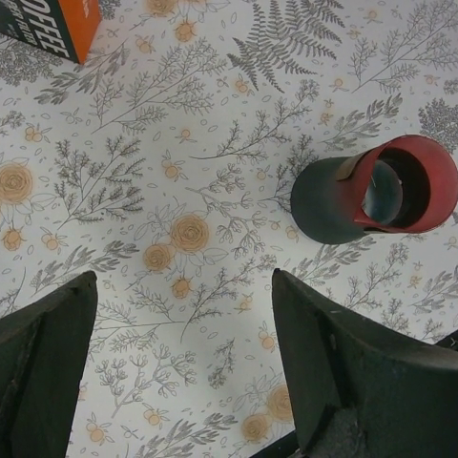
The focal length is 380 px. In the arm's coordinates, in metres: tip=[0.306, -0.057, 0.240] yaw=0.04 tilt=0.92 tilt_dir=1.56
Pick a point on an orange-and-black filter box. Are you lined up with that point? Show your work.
Orange-and-black filter box: pixel (58, 26)
Spot straight below the gripper: (170, 262)
Gap right in the picture ≈ -0.096 m
Gap up in the picture ≈ 0.200 m
Picture right, in the arm's axes = (cos(yaw), sin(yaw)) = (cos(0.04), sin(0.04)) = (0.999, 0.040)
Picture up, in the arm's axes = (-sin(yaw), cos(yaw)) = (-0.040, 0.999)
Move = gap right × picture right + gap up × picture up = -0.096 × (0.999, 0.040) + 0.200 × (-0.040, 0.999) = (-0.104, 0.196) m
Target = tip + move = (0.306, -0.057) + (-0.104, 0.196) = (0.202, 0.139) m
Length of the move = √((-0.104)² + 0.196²) = 0.222 m
Lined up (within 0.02 m)? 0.222 ≥ 0.02, so no
